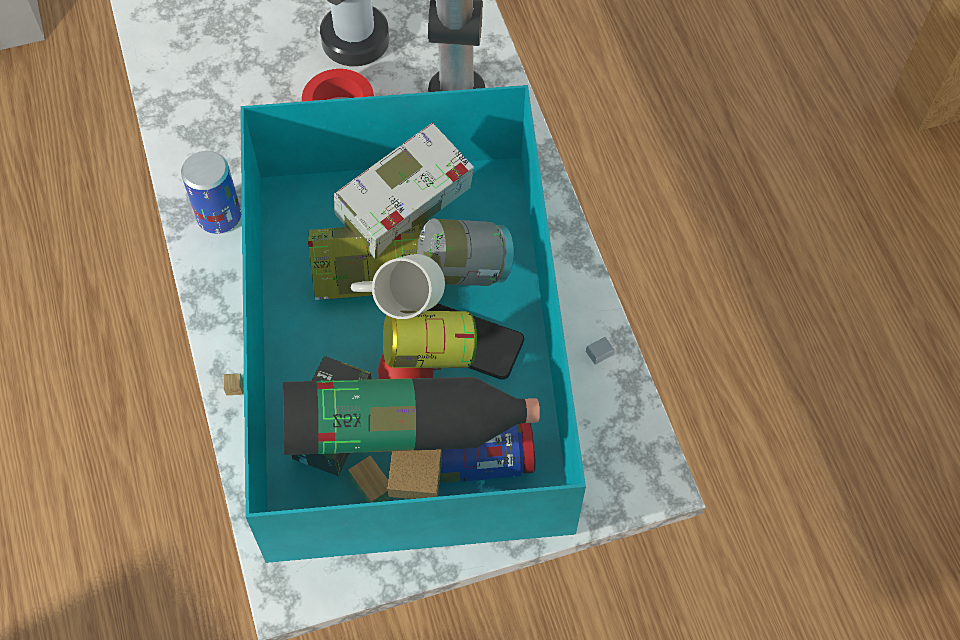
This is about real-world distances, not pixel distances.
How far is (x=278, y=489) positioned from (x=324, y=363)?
0.177 meters

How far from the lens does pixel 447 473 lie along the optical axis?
1.670 meters

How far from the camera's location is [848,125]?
296.1cm

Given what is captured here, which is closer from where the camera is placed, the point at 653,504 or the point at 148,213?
the point at 653,504

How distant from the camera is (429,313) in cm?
168.2

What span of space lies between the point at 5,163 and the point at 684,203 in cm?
150.4

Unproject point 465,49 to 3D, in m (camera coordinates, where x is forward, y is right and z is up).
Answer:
(1.886, -0.021, 0.390)

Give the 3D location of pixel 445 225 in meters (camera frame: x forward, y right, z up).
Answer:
(1.732, -0.046, 0.125)

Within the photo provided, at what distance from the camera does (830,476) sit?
2.556 meters

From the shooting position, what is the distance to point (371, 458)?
1704mm

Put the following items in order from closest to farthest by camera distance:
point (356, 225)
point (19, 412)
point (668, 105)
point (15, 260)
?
point (356, 225), point (19, 412), point (15, 260), point (668, 105)

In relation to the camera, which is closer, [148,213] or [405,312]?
[405,312]

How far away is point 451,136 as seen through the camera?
1.907 m

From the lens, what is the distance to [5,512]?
2511mm

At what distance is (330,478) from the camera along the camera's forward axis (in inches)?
67.83

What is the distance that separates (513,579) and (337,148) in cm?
95.8

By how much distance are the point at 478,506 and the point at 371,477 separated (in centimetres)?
18.8
